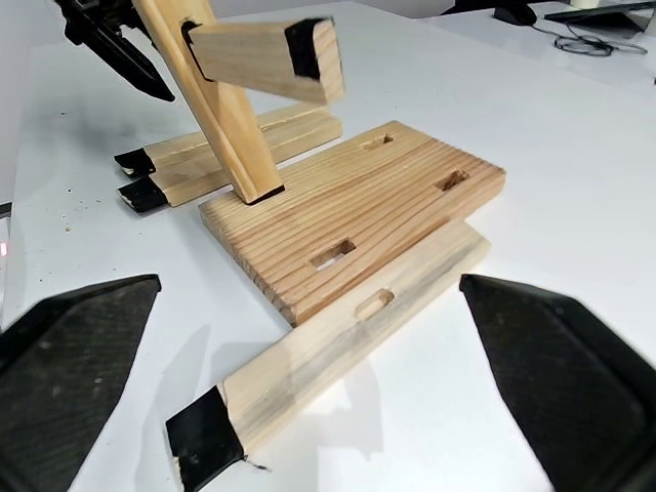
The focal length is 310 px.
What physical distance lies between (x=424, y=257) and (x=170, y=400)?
17.5cm

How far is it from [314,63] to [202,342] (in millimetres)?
163

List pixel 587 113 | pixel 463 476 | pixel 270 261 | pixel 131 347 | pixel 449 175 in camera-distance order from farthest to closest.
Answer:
pixel 587 113 > pixel 449 175 > pixel 270 261 > pixel 463 476 > pixel 131 347

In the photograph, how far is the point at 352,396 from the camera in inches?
6.74

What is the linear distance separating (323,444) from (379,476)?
0.03 m

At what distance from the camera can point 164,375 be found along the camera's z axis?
18.0cm

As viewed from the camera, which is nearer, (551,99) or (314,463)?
(314,463)

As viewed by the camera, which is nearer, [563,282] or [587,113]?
[563,282]

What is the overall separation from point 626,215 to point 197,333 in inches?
13.91

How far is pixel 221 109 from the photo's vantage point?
207 mm

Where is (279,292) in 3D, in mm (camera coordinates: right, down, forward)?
(-27, 18, 192)

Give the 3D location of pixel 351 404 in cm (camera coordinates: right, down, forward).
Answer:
(1.5, 7.6, 16.8)

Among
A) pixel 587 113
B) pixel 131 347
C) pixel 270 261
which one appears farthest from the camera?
pixel 587 113

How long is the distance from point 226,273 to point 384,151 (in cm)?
18.4

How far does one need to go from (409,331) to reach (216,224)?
15.9 centimetres

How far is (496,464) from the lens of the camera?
148 mm

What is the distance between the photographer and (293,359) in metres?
0.17

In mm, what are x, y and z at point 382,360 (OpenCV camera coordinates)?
(36, 57, 184)

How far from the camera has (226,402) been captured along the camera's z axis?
0.527ft

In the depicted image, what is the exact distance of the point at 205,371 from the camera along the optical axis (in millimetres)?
182

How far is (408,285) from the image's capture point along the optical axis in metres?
0.20

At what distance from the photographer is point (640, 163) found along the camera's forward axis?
31.1cm

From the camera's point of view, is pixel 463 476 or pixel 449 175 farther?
pixel 449 175
